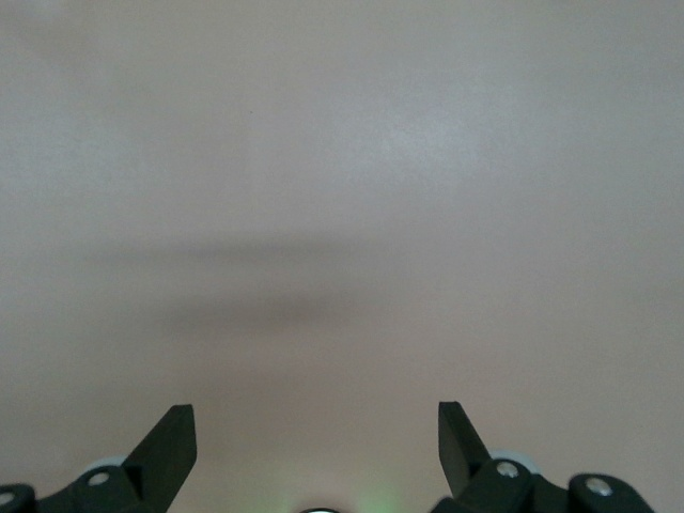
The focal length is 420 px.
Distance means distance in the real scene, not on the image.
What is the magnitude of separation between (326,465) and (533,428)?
0.355 meters

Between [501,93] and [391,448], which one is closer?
[501,93]

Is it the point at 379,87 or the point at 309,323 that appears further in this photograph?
the point at 309,323

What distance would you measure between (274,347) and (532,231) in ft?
1.462

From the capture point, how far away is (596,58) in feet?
1.912

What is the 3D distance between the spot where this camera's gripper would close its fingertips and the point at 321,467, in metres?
0.616

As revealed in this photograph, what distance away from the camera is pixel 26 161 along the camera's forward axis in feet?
2.061

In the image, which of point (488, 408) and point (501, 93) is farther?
point (488, 408)

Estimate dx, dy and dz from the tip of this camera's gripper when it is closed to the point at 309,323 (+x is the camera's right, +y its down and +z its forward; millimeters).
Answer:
(-46, 45, 505)

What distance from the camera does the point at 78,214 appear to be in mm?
639

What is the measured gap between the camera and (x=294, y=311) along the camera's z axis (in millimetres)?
667

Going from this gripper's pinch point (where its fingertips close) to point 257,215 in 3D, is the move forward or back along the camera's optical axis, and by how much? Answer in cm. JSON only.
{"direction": "forward", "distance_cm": 47.8}

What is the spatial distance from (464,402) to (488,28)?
57.4cm

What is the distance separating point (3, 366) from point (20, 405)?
0.236 feet

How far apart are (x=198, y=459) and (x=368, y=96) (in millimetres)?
650

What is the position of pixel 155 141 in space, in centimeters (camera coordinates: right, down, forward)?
(-28.6, -17.6, 62.2)

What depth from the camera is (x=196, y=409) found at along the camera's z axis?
68.1 centimetres

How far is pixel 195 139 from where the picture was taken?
2.050 ft

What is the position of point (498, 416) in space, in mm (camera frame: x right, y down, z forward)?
(257, 264, 686)

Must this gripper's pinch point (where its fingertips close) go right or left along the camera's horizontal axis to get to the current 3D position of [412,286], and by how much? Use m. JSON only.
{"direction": "right", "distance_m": 0.117}

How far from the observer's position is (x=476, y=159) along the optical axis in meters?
0.621

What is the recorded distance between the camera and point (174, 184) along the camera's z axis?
63.6 cm

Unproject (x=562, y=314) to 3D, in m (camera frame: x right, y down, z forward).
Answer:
(0.346, 0.090, 0.652)

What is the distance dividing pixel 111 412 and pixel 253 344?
26.9 centimetres

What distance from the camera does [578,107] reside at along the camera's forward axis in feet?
1.954
